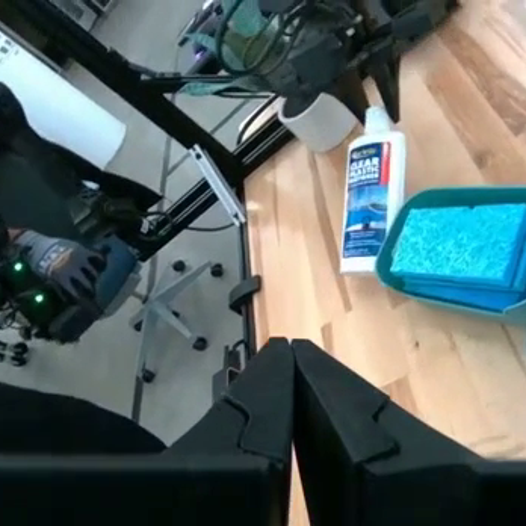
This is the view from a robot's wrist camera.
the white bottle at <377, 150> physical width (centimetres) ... 6.0
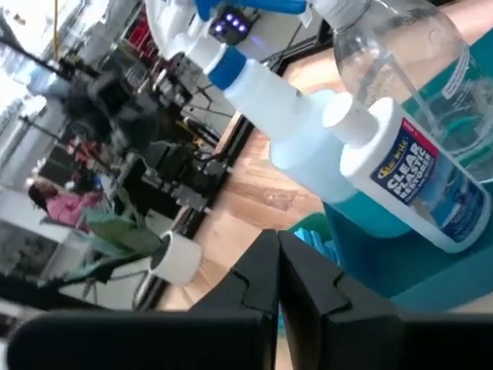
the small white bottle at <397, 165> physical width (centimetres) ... 6.4
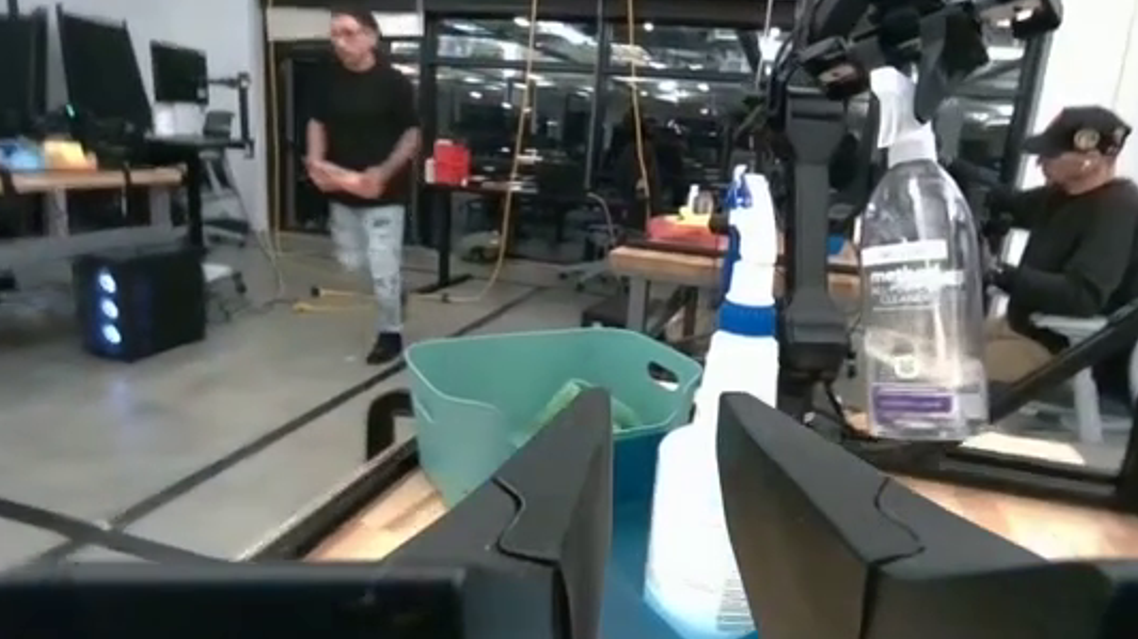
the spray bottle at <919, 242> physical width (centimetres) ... 8.0
